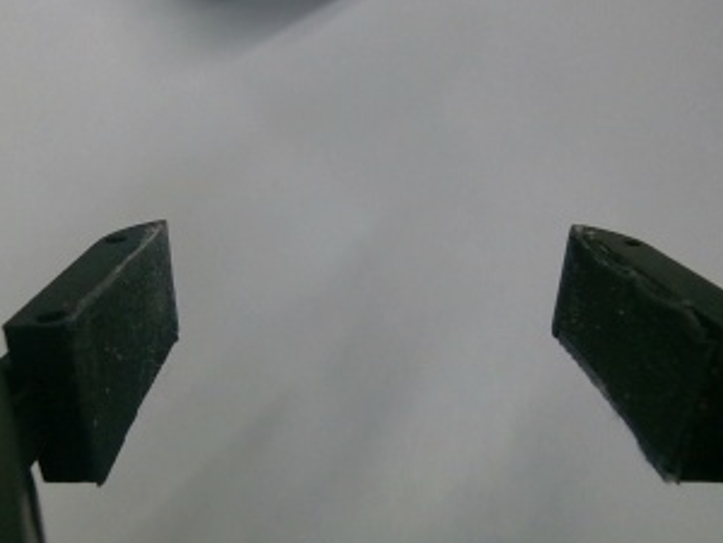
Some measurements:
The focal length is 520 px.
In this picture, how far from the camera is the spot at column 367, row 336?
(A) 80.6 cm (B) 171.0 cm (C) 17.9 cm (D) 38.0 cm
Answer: C
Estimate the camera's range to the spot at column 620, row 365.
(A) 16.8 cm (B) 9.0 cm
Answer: B
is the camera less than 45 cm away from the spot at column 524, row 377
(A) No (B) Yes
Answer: B
